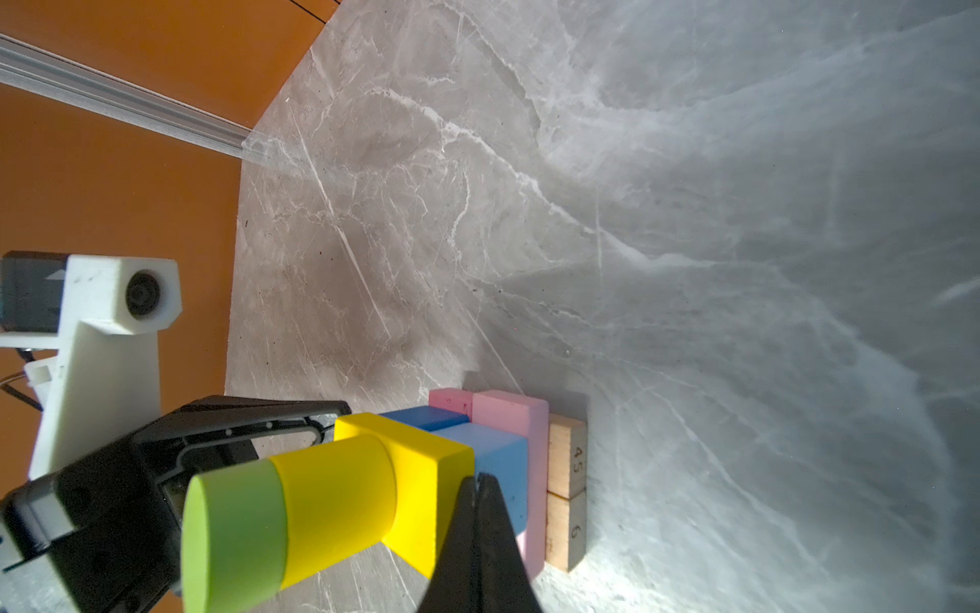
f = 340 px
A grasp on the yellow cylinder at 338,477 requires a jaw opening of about 3 centimeters.
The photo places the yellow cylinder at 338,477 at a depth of 9 centimeters.
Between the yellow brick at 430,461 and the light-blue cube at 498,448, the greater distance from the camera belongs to the light-blue cube.
